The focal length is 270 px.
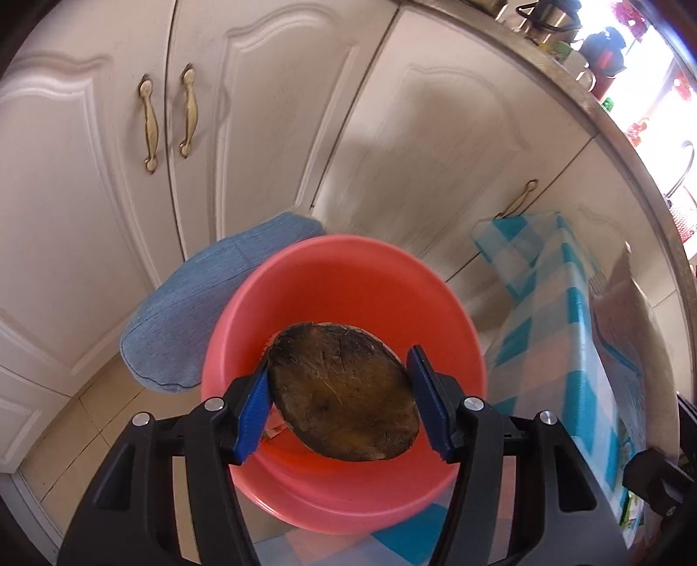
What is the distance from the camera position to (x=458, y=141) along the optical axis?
0.42 m

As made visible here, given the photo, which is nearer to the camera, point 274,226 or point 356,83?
point 274,226

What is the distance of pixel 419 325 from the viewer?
25.5 cm

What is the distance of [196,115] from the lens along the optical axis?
228 millimetres

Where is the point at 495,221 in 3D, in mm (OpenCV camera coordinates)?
(300, -126, 458)

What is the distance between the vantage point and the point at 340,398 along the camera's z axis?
95 millimetres

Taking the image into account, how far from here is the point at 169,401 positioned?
18.86 inches

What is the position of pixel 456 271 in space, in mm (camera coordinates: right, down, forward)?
(270, -33, 605)

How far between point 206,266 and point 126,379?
54.1 centimetres

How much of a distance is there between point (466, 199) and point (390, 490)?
51.5 centimetres

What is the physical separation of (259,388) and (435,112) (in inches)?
20.81

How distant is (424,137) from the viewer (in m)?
0.46

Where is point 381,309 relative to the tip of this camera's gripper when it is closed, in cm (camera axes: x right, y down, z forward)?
(3.8, -1.0, 14.0)

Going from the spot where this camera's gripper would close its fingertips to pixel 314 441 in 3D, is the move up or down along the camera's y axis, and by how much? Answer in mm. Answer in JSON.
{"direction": "down", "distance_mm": 29}

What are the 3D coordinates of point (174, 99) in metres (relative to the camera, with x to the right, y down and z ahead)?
(-0.190, -0.209, 0.200)

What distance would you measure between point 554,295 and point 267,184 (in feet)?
1.72

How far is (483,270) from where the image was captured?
555 millimetres

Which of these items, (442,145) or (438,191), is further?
(438,191)

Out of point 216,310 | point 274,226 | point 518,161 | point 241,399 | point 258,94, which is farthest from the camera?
point 518,161

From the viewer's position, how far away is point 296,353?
0.322ft

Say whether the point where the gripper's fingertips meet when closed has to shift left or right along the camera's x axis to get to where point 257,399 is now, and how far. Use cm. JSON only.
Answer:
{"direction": "left", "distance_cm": 3.0}

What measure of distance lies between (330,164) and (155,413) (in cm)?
74.7

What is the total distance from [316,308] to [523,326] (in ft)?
0.80

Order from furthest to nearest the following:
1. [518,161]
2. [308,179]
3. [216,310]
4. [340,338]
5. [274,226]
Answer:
[308,179]
[518,161]
[274,226]
[216,310]
[340,338]

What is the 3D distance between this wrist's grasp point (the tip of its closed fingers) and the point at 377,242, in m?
0.12

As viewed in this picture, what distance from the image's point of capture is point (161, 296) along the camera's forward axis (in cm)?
17.1

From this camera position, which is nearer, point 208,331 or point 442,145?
point 208,331
